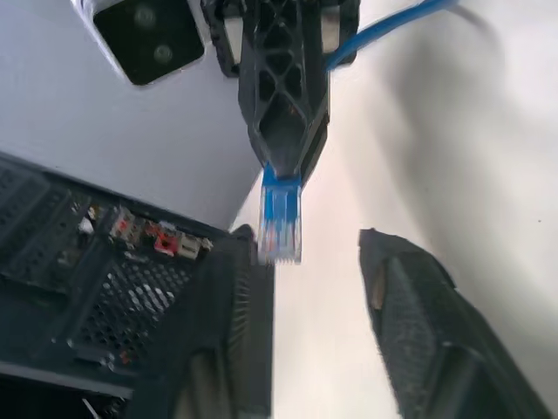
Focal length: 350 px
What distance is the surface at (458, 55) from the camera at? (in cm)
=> 21.3 centimetres
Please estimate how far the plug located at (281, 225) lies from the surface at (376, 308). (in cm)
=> 3.3 centimetres
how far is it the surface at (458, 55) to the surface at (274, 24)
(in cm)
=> 16.2 centimetres
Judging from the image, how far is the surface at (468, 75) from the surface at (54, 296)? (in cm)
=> 32.8 centimetres
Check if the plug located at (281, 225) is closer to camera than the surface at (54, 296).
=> yes
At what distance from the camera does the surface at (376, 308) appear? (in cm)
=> 9.0 centimetres
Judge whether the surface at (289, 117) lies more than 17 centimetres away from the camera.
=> no
